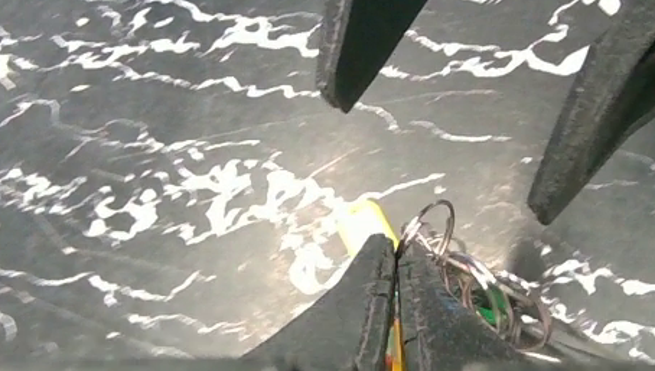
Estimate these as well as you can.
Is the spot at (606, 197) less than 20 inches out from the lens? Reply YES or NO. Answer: YES
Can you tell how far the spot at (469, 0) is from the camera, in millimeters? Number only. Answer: 359
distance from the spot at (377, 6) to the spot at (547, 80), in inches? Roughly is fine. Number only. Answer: 8
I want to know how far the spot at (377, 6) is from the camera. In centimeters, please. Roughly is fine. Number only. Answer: 15
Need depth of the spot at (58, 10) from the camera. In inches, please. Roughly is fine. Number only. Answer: 19
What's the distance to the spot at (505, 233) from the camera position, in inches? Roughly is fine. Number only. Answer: 12
